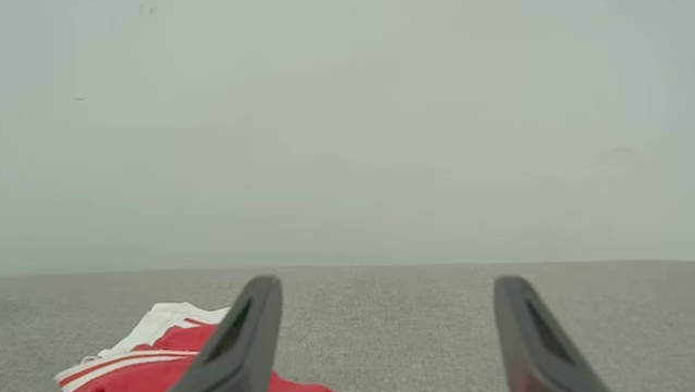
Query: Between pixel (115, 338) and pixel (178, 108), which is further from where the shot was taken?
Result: Pixel (178, 108)
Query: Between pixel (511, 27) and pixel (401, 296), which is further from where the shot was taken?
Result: Pixel (511, 27)
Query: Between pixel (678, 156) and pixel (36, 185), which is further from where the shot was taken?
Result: Pixel (36, 185)
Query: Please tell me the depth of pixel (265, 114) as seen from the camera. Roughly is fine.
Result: 67 cm
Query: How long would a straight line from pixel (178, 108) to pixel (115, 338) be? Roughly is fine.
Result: 35 cm
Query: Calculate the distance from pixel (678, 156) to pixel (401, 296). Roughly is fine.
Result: 41 cm
